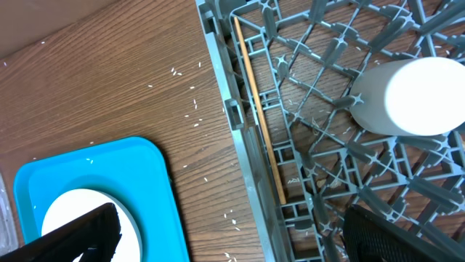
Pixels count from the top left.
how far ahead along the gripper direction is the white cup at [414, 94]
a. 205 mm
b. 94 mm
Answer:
b.
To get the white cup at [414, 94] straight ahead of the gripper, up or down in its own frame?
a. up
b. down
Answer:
a.
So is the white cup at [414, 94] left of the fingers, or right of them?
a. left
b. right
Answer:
b.
